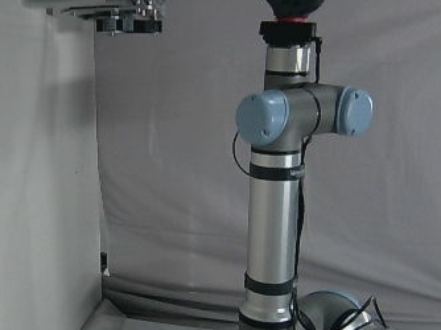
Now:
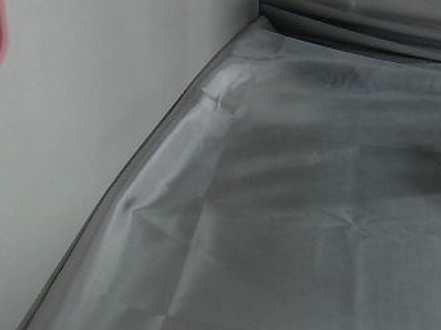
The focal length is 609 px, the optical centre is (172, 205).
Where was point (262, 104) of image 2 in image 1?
out of view
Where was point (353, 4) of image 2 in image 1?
[177, 283]
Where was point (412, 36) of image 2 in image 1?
[227, 305]
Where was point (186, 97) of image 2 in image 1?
out of view
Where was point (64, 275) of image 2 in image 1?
out of view
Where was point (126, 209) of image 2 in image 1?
out of view
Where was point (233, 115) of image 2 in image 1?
out of view
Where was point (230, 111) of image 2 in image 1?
out of view
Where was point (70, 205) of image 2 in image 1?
out of view
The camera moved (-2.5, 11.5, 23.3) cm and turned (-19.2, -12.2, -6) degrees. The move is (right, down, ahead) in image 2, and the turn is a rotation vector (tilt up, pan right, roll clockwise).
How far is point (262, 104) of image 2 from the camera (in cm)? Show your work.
Same point in image 1: out of view, so can't triangulate
Depth: about 97.4 cm
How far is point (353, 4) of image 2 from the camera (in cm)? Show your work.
Same point in image 1: (177, 283)
Lens distortion: small
With the camera's turn undone = (177, 283) rotated by (19.2, 12.2, 6) degrees = (313, 83)
Shift in y = 83 - 4 = 79 px
Pixels from centre = 83 - 205 = -122 px
Depth = (focal length * move down - pixels from centre * move ahead) / shift = (609 * 11.5 - (-122) * 23.3) / 79 = (7003.5 - (-2842.6)) / 79 = 9846.1 / 79 = 124.6 cm
